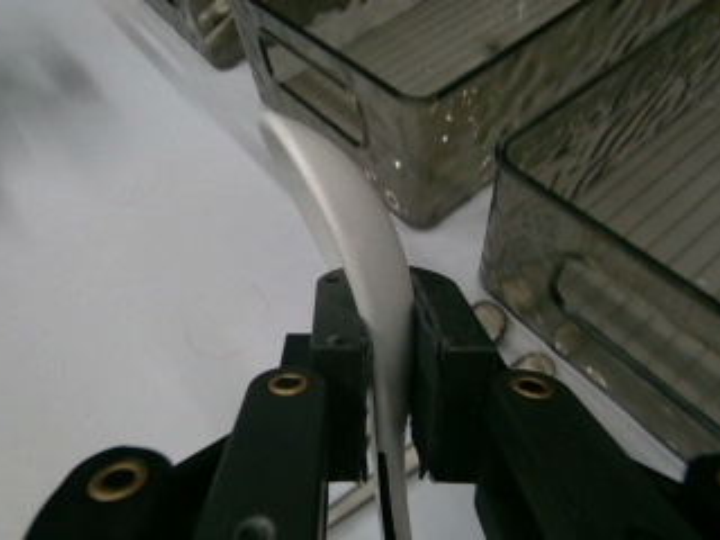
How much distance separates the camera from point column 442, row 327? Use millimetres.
That's 79 mm.
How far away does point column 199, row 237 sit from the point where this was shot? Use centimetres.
Approximately 25.0 cm.
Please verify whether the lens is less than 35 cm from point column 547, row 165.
Yep
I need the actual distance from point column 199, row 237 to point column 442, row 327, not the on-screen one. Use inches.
7.8 in or so.
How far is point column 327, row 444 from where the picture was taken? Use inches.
Estimated at 2.4 in.
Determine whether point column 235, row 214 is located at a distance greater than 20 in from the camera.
Nope
